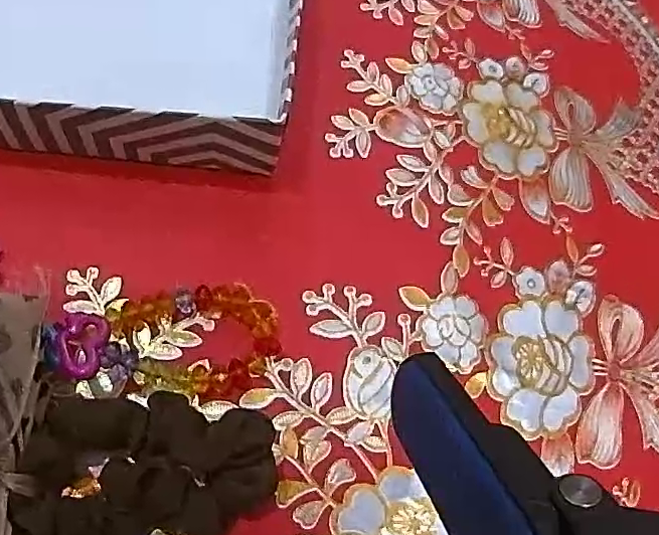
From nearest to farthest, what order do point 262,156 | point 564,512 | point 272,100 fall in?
1. point 564,512
2. point 262,156
3. point 272,100

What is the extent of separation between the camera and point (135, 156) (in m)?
0.224

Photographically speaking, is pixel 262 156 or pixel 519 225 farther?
pixel 519 225

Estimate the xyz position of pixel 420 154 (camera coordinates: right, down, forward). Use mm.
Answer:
(39, -46, 258)

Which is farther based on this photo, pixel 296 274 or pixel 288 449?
pixel 296 274

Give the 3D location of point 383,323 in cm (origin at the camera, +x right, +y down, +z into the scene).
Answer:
(2.0, 2.0, 22.6)

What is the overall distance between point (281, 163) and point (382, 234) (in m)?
0.049

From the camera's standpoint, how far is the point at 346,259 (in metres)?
0.233

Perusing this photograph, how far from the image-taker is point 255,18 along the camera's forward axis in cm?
26.9

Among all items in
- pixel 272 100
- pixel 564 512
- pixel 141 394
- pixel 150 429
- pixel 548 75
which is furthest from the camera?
pixel 548 75

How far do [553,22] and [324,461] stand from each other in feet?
0.831

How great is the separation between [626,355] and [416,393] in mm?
165

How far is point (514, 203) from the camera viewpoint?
256 millimetres

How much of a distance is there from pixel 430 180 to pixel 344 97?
0.172 ft

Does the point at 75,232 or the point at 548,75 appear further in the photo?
the point at 548,75

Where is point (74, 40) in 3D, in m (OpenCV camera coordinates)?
(-0.112, -0.102, 0.248)

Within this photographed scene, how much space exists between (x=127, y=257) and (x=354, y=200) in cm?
9.0

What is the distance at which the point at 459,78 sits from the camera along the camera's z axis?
0.279 meters

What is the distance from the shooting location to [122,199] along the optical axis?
226 millimetres

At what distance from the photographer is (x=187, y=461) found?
0.170m

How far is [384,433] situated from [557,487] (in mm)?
129

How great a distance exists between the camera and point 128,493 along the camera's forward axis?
0.170 m

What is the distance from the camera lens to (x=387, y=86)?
0.270 meters
